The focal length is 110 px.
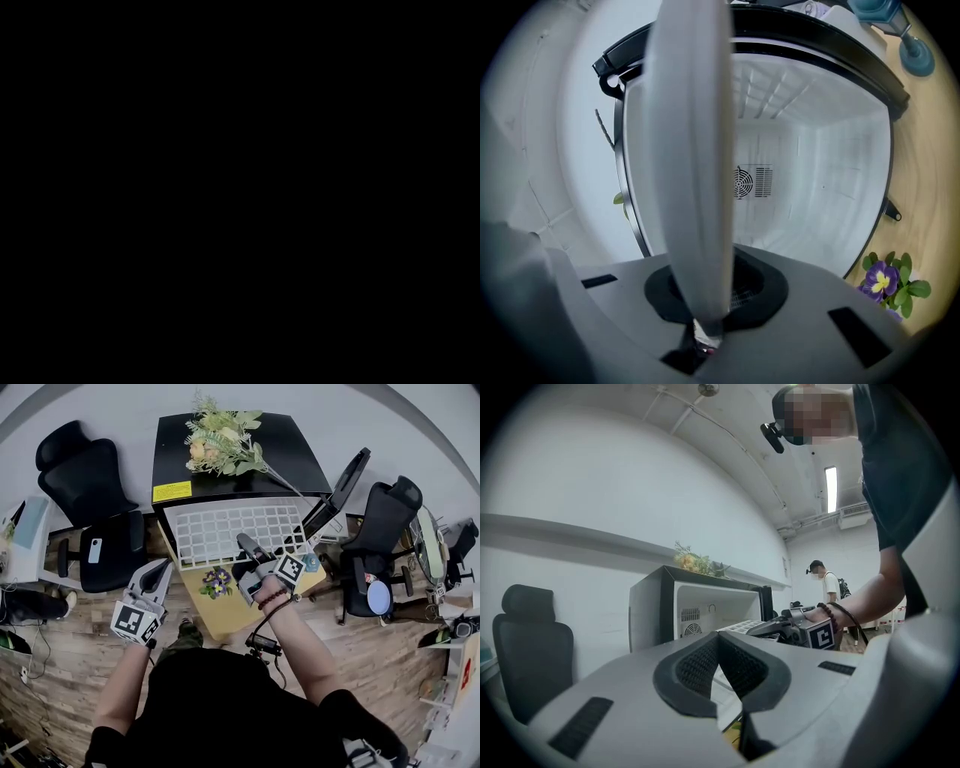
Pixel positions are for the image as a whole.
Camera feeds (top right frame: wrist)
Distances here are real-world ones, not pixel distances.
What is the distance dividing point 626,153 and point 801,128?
0.40 m

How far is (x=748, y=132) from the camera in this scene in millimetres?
280

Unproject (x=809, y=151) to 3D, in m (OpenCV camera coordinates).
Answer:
(0.262, -0.113, 0.274)

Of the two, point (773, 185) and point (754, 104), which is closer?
point (754, 104)

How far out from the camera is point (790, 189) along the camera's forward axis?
1.036ft

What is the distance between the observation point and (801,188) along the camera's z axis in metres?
0.31

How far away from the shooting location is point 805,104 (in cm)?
14.6

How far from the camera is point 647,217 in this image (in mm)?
150

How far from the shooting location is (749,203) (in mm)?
339

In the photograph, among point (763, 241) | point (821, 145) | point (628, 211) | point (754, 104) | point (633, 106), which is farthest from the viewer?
point (763, 241)

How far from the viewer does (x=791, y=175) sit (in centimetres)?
30.3

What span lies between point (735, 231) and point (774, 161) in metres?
0.26

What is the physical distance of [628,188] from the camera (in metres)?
0.13

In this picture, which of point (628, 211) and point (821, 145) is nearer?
point (628, 211)

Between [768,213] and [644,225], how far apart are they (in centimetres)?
33.4

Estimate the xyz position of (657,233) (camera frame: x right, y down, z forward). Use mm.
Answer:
(-105, 73, 167)

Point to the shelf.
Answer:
[694,151]

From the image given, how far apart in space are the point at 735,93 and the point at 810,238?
0.52m
